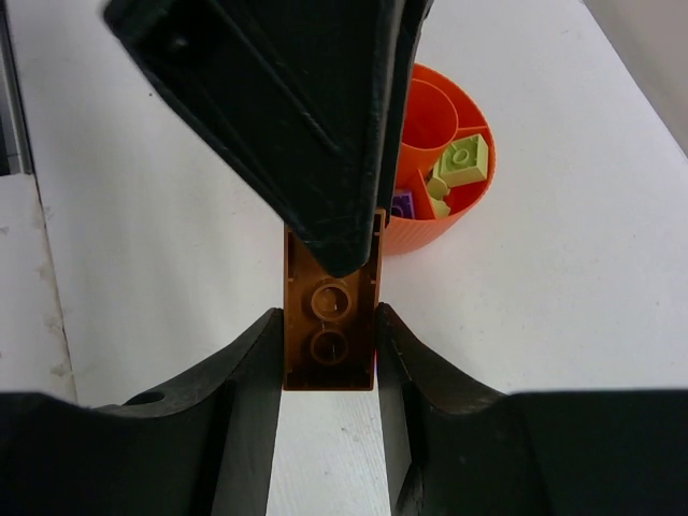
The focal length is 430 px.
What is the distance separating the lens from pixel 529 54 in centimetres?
53.0

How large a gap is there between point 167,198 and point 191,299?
0.306 ft

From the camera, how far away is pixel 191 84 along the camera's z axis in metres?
0.094

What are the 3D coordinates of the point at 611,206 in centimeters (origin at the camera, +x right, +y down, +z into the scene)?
(29.8, -6.1, 47.3)

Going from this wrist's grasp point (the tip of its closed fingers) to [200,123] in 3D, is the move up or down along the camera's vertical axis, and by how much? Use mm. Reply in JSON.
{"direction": "up", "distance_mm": 52}

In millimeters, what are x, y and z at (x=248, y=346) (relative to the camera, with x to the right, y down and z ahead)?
(-24, 21, 105)

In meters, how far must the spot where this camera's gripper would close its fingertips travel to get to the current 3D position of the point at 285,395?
0.206

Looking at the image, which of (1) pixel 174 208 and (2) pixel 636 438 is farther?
(1) pixel 174 208

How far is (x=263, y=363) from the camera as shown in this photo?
10.9 centimetres

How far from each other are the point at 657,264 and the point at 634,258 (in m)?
0.029

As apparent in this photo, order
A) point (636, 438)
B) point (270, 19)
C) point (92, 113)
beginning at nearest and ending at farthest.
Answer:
1. point (636, 438)
2. point (270, 19)
3. point (92, 113)

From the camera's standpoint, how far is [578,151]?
0.491 m

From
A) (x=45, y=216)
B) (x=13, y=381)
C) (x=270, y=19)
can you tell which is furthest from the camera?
(x=45, y=216)

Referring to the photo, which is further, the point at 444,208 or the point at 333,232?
the point at 444,208

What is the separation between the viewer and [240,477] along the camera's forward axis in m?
0.085

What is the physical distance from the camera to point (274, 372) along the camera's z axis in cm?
12.2

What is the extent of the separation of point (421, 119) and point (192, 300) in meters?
0.233

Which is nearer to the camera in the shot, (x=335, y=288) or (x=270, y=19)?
(x=270, y=19)

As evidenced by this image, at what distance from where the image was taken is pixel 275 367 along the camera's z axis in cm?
12.5

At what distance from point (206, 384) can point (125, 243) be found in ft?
1.001

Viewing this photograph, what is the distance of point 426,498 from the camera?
6.8cm

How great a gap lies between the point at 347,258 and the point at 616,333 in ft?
1.319

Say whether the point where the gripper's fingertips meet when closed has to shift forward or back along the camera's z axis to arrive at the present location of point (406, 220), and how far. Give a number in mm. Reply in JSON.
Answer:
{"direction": "forward", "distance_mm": 147}

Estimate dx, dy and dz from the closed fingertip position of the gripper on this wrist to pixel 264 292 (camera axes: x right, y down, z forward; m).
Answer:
(-0.063, 0.007, 0.206)

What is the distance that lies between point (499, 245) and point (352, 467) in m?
0.248

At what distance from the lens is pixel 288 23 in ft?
0.295

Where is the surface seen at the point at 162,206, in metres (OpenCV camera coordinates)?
(-0.156, -0.046, 0.361)
